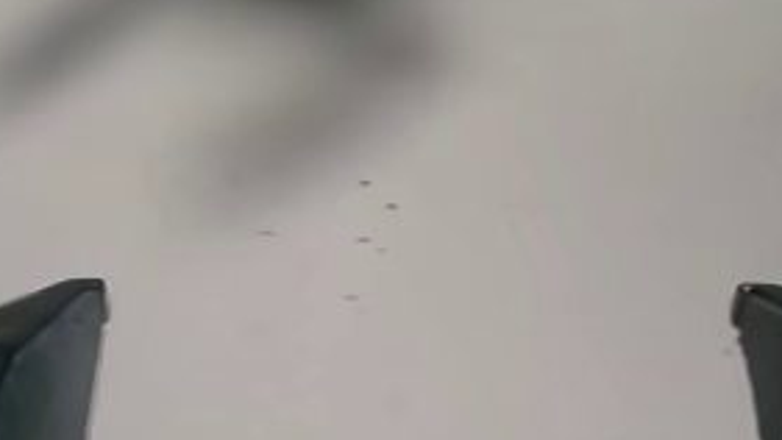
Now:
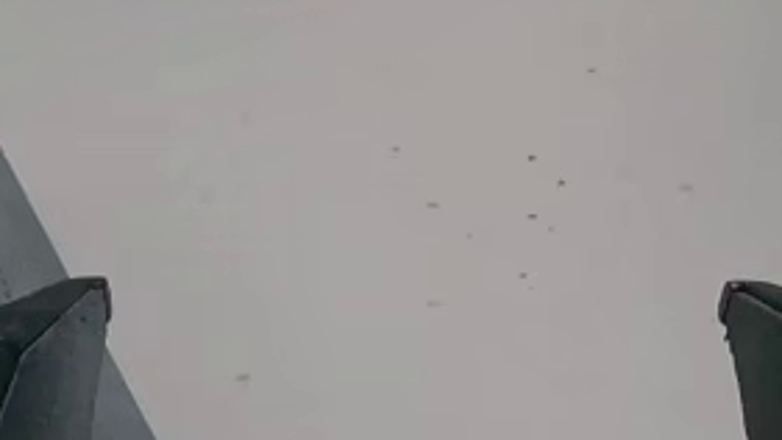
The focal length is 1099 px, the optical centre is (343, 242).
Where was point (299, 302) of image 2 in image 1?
[134, 332]
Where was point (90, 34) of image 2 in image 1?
out of view
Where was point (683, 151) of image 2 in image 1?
[507, 172]
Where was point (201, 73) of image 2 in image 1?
[47, 110]
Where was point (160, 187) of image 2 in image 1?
[2, 225]
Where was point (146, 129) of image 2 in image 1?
out of view
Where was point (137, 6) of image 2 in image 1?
out of view
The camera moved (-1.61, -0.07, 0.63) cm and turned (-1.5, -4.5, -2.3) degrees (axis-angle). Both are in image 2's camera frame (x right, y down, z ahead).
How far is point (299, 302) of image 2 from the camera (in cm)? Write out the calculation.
In image 1: (134, 332)
Lens distortion: small
With the camera's turn undone = (134, 332) rotated by (1.5, 4.5, 2.3) degrees = (220, 296)
Disparity in x = 220 - 299 = -79 px
Pixels from centre = 220 - 343 = -123 px
Depth = (focal length * move right - pixels from centre * move ahead) / disparity = (1099 * (-1.61) - (-123) * 0.63) / (-79) = (-1769.39 - (-77.49)) / (-79) = -1691.9 / (-79) = 21.4 cm
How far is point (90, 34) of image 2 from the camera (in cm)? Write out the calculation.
In image 1: out of view, so can't triangulate
Depth: about 30.5 cm
